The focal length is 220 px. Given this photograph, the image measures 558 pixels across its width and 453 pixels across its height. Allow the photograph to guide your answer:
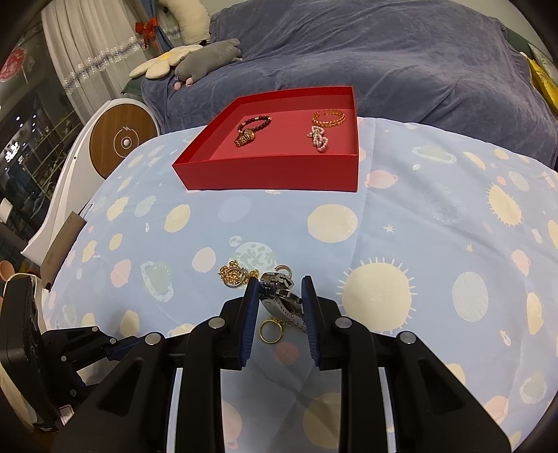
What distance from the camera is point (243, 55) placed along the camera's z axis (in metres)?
1.029

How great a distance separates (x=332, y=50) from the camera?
2.486ft

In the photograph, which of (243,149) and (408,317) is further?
(243,149)

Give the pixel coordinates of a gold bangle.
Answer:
(329,117)

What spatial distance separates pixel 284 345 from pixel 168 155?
0.432m

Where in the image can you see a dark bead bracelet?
[254,127]

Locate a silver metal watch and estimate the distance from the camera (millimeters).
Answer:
(283,302), 128 millimeters

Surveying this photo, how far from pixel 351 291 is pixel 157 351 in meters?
0.148

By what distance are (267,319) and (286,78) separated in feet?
2.776

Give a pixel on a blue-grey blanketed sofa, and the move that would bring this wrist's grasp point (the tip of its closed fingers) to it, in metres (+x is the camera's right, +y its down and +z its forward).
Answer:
(401,63), offset (0.467, -0.661, 0.411)

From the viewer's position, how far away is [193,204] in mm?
277

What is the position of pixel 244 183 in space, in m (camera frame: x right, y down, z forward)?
(-0.042, -0.053, 0.258)

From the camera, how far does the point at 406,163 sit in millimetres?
229

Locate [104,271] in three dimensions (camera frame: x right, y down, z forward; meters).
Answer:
(-0.266, 0.070, 0.242)

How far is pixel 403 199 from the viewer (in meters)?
0.204

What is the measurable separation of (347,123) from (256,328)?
1.087ft

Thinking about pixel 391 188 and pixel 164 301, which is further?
pixel 391 188

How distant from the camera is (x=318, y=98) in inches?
13.96

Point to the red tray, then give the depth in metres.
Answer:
[272,171], 0.232 metres

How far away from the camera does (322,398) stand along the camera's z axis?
117 mm

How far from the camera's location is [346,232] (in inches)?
7.84

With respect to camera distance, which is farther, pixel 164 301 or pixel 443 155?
pixel 443 155
